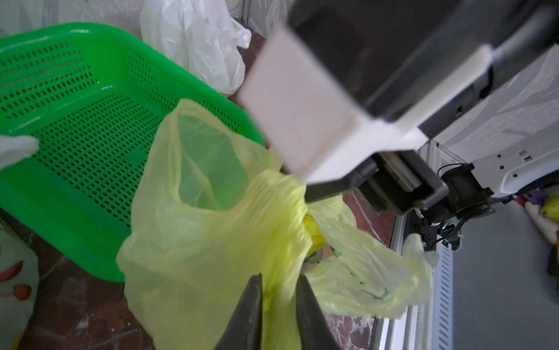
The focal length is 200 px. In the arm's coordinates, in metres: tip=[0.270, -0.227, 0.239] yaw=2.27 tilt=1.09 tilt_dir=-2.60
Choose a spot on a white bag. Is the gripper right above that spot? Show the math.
White bag: pixel (191, 29)
Going straight down, the gripper lands at: (278, 284)
Offset right in the picture: about -0.129 m
Offset up in the picture: about 0.362 m
Picture right, in the arm's axes = (cos(yaw), sin(yaw)) = (cos(2.27), sin(2.27)) = (-0.644, 0.765)
Picture up, in the arm's axes = (-sin(yaw), cos(yaw)) = (-0.765, -0.644)
Move = offset right * picture right + offset up * picture up = -0.129 * (-0.644, 0.765) + 0.362 * (-0.765, -0.644) = (-0.194, -0.332) m
New position = tip + move = (0.270, -0.227) + (-0.194, -0.332) = (0.076, -0.559) m
Length of the move = sqrt((-0.194)^2 + (-0.332)^2) = 0.385 m
Lined up (within 0.02 m)? 0.385 >= 0.02, so no
